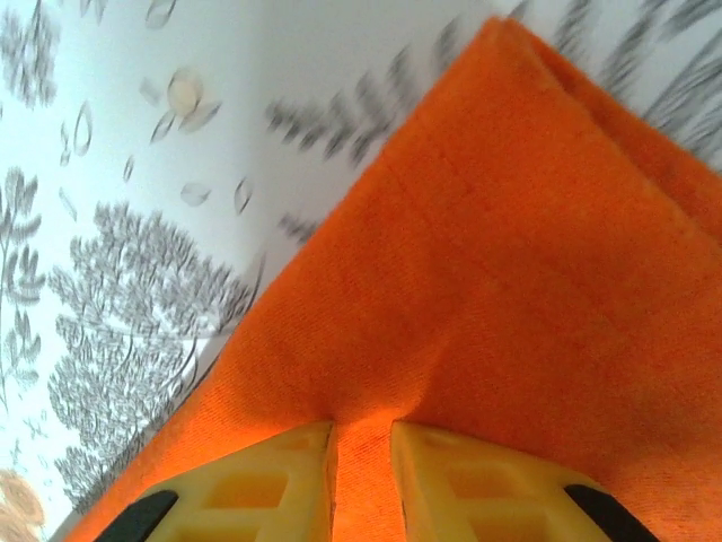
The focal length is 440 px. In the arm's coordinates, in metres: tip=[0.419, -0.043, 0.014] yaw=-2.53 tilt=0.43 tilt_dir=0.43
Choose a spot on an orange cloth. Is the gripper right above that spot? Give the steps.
Orange cloth: pixel (510, 287)
Going straight down, the gripper lands at: (369, 438)
Error right in the picture: about 0.025 m
Error up in the picture: about 0.039 m
Picture right, in the arm's axes = (cos(yaw), sin(yaw)) = (cos(-2.53), sin(-2.53)) = (-0.819, -0.574)
Picture up, in the arm's axes = (-sin(yaw), cos(yaw)) = (0.574, -0.819)
Move = error right * picture right + error up * picture up = 0.025 * (-0.819, -0.574) + 0.039 * (0.574, -0.819) = (0.002, -0.046) m
Target = tip + move = (0.419, -0.043) + (0.002, -0.046) = (0.421, -0.089) m
Length of the move = sqrt(0.002^2 + (-0.046)^2) = 0.046 m
Lined up (within 0.02 m)? 0.046 >= 0.02, so no
